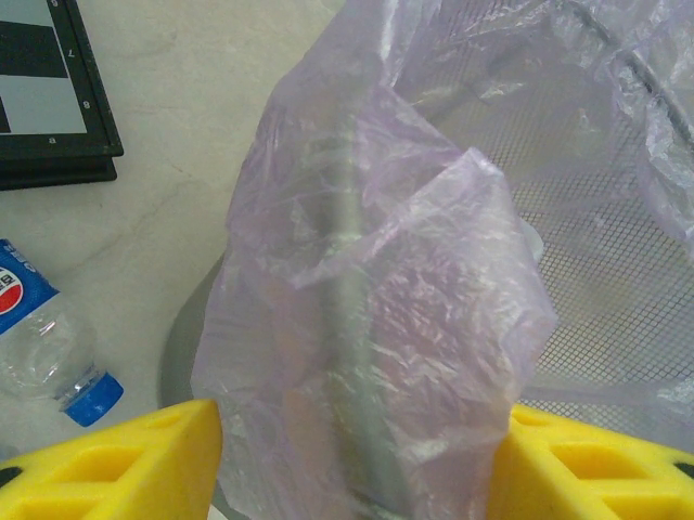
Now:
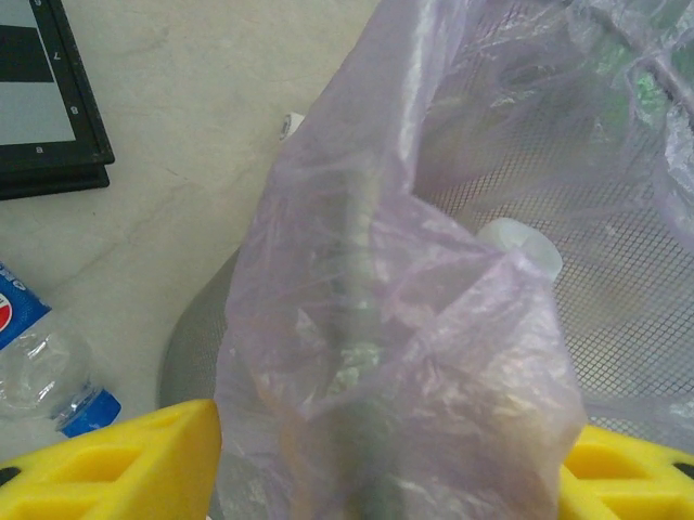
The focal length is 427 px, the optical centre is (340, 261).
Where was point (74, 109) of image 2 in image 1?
[86, 104]
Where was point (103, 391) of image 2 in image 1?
[107, 374]
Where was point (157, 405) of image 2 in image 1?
[159, 394]
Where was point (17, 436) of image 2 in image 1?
[22, 416]
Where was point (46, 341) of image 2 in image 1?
[55, 321]
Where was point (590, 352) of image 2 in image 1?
[581, 342]
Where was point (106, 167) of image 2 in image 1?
[114, 160]
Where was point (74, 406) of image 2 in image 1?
[78, 388]
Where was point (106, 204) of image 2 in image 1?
[113, 197]
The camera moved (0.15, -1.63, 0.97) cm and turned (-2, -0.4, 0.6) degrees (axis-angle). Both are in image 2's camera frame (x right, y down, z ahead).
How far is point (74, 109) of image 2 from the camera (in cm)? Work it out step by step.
Match in image 1: (86, 104)
Lens distortion: small
With the camera's turn undone = (86, 104) rotated by (2, 0.4, -0.6) degrees = (85, 90)
Shift in y = 90 − 109 = -19 px
Pixels from centre = 90 − 261 = -171 px
Depth = (focal length × move down − pixels from centre × move ahead) / shift = (427 × (-1.63) − (-171) × 0.97) / (-19) = (-696.01 − (-165.87)) / (-19) = -530.14 / (-19) = 27.9 cm
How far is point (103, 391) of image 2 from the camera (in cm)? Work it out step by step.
Match in image 1: (107, 374)
Lens distortion: small
With the camera's turn undone = (107, 374) rotated by (2, 0.4, -0.6) degrees = (114, 360)
Shift in y = 360 − 391 = -31 px
Pixels from centre = 360 − 261 = 99 px
Depth = (focal length × move down − pixels from centre × move ahead) / shift = (427 × (-1.63) − 99 × 0.97) / (-31) = (-696.01 − 96.03) / (-31) = -792.04 / (-31) = 25.5 cm
